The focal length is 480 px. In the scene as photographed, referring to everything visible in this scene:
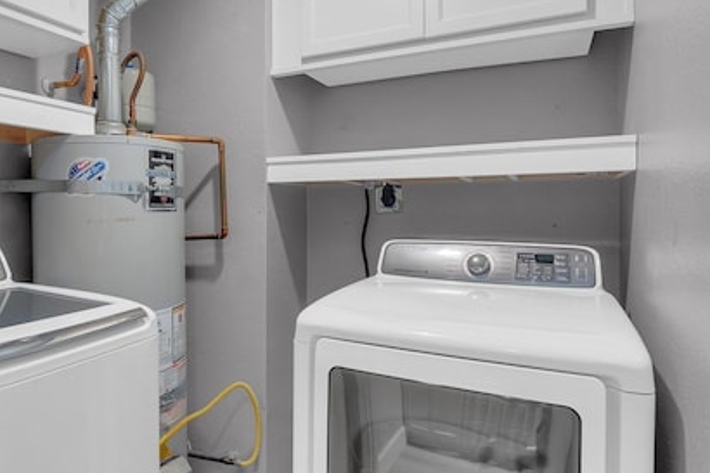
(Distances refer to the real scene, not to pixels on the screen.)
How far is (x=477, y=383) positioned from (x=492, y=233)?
1.26 meters

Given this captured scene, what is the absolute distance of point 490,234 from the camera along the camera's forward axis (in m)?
2.21

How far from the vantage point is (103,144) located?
5.26ft

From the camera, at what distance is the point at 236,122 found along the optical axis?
210 cm

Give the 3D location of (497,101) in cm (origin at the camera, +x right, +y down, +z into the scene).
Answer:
(59, -59, 219)

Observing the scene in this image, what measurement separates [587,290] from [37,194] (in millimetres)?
1878

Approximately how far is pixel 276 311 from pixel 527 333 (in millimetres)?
1333

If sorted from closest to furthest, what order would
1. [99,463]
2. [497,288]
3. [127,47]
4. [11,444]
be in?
[11,444] < [99,463] < [497,288] < [127,47]

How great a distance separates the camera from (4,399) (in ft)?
2.68

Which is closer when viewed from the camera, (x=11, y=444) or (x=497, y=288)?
(x=11, y=444)

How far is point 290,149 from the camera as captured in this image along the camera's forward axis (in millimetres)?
2258

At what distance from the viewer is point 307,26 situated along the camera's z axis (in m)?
1.99

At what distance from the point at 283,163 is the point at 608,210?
131 centimetres

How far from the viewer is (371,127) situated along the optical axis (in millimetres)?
2370

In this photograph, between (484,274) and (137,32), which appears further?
(137,32)

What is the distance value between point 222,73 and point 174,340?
1.20 metres

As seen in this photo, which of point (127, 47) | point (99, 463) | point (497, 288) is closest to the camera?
point (99, 463)

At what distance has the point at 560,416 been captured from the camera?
1050mm

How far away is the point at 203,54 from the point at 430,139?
1.12 metres

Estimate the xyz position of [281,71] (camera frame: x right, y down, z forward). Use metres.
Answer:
(-0.33, -0.72, 2.05)

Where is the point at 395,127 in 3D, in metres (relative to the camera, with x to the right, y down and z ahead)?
(0.17, -0.52, 2.33)

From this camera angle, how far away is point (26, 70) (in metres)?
1.77

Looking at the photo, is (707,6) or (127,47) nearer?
(707,6)
